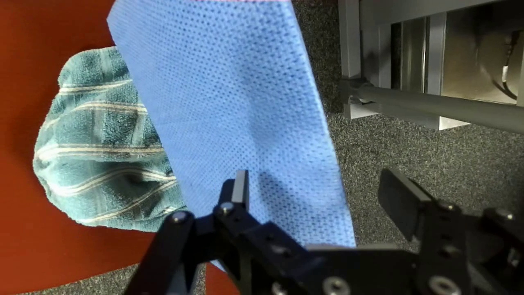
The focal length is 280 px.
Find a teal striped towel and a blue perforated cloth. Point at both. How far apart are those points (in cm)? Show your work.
Teal striped towel: at (98, 152), depth ~ 35.5 cm
Blue perforated cloth: at (229, 103), depth ~ 16.8 cm
Offset in the image plane ~ 18.7 cm
Depth offset = 35.5 - 16.8 = 18.7 cm
Total distance = sqrt(offset in the image plane**2 + depth offset**2) = sqrt(18.7**2 + 18.7**2) = 26.4 cm
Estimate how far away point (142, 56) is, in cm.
21.5
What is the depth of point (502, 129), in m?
0.430
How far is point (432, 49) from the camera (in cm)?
64.5
